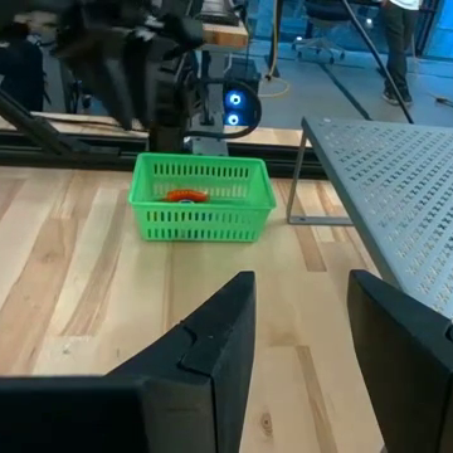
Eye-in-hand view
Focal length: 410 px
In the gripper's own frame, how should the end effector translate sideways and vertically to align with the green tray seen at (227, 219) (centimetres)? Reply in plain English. To center the green tray seen at (227, 219) on the tool axis, the gripper moves 5.8 cm left and 9.4 cm down.
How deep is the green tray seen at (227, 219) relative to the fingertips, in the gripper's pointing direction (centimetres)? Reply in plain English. The approach depth from the fingertips to the green tray seen at (227, 219) is about 32.0 cm.
